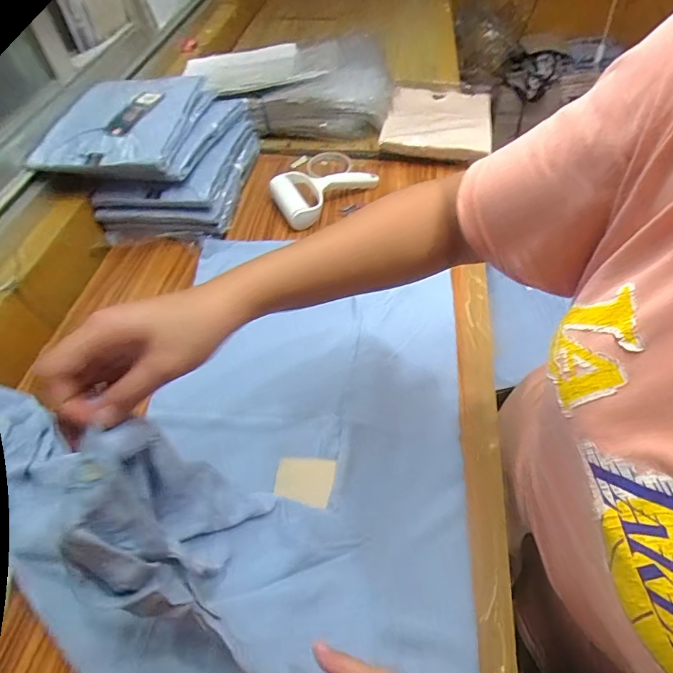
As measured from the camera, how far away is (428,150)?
0.791 metres

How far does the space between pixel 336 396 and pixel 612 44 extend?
2.350 meters

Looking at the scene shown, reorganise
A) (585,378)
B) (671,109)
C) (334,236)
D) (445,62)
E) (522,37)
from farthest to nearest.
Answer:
1. (522,37)
2. (445,62)
3. (334,236)
4. (585,378)
5. (671,109)

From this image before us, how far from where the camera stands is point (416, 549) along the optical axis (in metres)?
0.417

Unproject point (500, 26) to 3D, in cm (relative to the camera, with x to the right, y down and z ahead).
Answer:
(69.1, -130.5, 177.5)

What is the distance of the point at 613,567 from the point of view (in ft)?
0.676

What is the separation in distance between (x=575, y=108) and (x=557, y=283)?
111 millimetres

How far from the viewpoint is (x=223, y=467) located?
0.472m

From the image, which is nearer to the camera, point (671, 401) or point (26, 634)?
point (671, 401)

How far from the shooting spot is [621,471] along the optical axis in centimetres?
20.8

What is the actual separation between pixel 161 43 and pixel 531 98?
1684 mm

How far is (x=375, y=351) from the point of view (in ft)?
1.821

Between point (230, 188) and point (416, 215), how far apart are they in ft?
1.559

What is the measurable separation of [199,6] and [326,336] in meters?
0.995

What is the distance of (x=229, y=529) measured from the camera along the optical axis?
394mm

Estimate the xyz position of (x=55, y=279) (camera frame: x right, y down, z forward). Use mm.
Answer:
(-424, -85, 637)

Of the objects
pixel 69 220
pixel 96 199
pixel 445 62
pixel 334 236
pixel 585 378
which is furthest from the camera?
pixel 445 62

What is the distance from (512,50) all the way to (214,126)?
1698mm

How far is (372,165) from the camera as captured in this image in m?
0.827

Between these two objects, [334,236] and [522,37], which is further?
[522,37]

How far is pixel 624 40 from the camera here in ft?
6.294

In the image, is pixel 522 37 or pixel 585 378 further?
pixel 522 37

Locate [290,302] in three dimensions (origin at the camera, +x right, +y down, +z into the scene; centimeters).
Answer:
(-3.5, -2.6, 32.0)
